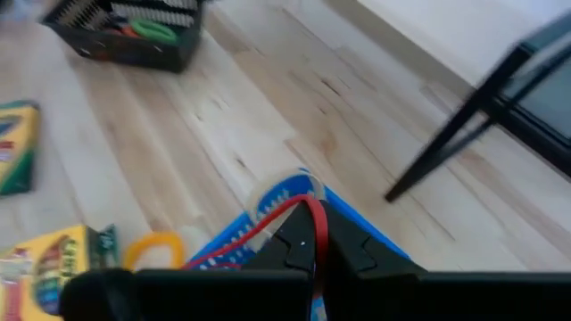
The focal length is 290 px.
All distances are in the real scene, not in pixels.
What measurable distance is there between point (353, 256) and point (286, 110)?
0.29 m

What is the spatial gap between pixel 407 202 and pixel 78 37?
0.40 m

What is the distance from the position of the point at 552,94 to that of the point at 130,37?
0.52 meters

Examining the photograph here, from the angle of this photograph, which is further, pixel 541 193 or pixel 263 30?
pixel 263 30

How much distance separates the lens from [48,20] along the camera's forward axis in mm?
312

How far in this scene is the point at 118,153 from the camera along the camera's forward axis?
0.957 ft

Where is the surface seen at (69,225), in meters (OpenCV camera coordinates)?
(-0.188, 0.056, 0.249)

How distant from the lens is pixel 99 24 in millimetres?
379

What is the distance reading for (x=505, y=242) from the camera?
0.28 metres

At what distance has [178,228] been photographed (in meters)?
0.26

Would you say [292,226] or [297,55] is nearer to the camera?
[292,226]

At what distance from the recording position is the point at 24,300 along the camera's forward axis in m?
0.19

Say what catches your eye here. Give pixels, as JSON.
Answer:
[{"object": "red rubber band", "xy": [320, 234]}]

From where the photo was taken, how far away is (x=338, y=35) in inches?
16.95

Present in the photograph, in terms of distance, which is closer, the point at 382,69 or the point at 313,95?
the point at 313,95

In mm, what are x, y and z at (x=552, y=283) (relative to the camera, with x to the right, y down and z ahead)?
(31, 14, 34)

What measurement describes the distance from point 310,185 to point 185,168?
134 mm

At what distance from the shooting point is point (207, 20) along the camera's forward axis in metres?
0.42
